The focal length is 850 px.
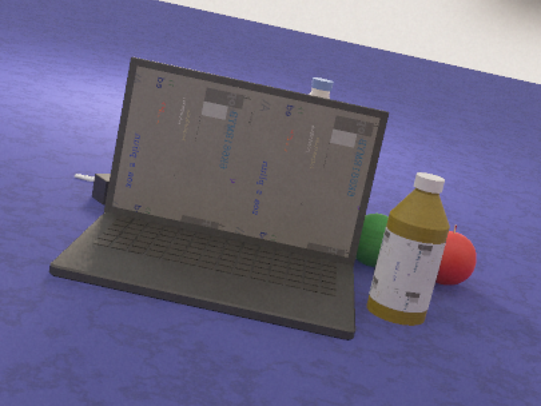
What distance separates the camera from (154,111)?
99.5 centimetres

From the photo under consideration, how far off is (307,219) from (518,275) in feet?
1.107

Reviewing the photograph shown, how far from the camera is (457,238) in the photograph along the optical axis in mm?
1025

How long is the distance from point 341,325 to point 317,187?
222 millimetres

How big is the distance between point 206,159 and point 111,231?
0.141 meters

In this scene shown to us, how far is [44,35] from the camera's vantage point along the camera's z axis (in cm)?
262.1

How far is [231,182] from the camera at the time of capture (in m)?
1.002

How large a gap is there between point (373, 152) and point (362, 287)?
6.17 inches

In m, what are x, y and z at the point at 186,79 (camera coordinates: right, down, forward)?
(-0.097, -0.143, 0.987)

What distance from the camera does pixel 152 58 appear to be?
262.2 cm

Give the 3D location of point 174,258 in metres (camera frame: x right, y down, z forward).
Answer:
(-0.102, 0.059, 0.907)

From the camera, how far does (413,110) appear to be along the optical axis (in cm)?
269.0

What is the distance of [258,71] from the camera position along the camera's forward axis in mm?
2850

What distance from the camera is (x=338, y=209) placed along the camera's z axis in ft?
3.278

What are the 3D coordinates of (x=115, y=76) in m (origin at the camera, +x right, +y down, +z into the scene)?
(-0.383, -0.312, 2.116)

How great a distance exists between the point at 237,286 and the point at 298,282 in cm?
7.8

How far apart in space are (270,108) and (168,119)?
0.392 feet

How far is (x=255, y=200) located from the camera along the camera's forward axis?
1.004m
